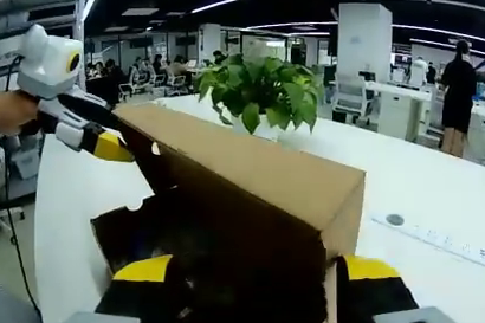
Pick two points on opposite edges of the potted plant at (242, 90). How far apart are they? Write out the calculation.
Real span ≈ 35.0 cm
Opposite edges: (197, 80), (317, 107)
Apparent span = √((317 - 197)² + (107 - 80)²) = 123 px
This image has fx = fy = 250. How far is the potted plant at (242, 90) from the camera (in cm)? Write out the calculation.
Depth = focal length × real span / apparent span = 250 × 35.0 / 123 = 71.1 cm
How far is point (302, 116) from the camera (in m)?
0.67
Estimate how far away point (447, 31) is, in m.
4.22
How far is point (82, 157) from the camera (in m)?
0.70
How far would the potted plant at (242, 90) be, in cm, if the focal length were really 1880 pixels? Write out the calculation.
Depth = focal length × real span / apparent span = 1880 × 35.0 / 123 = 535.0 cm
